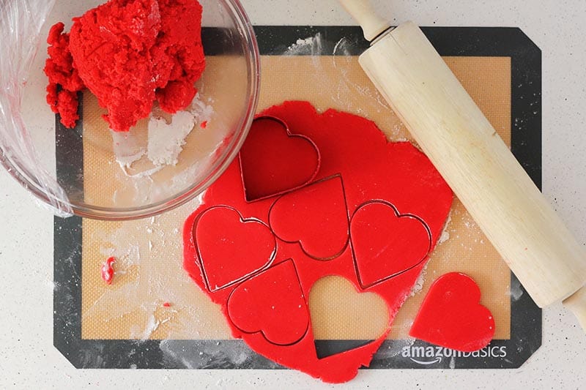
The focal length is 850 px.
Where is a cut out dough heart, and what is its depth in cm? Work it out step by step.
Location: (454, 315)
Edges: (429, 287), (484, 346)
Apparent size = √((484 − 429)² + (346 − 287)²) = 81 px
Actual size ≈ 6.9 cm
Depth = focal length × actual size ÷ apparent size = 850 × 6.9 ÷ 81 = 72.4 cm
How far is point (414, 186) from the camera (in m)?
0.73
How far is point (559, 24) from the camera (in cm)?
73.2
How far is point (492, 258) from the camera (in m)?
0.73
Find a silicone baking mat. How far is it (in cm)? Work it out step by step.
Location: (197, 319)
Edges: (54, 315), (538, 132)
Apparent size = √((538 − 54)² + (315 − 132)²) = 517 px
Actual size ≈ 44.7 cm
Depth = focal length × actual size ÷ apparent size = 850 × 44.7 ÷ 517 = 73.5 cm
